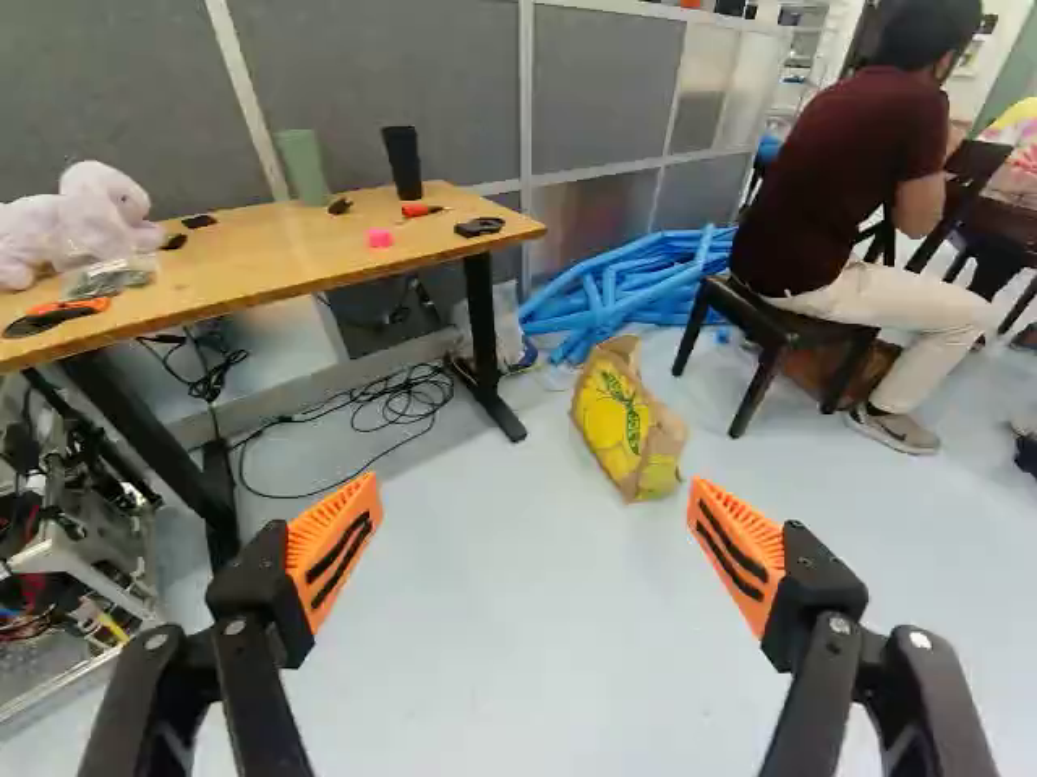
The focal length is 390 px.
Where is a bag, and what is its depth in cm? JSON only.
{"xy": [635, 436], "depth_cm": 116.2}
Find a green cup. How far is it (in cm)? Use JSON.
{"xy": [300, 149], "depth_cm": 97.2}
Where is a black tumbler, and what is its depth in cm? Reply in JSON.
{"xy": [401, 138], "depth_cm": 101.1}
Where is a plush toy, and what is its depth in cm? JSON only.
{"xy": [99, 193], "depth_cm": 70.1}
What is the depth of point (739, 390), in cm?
160.1
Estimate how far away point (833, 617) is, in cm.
10.8
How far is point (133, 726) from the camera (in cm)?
8.0
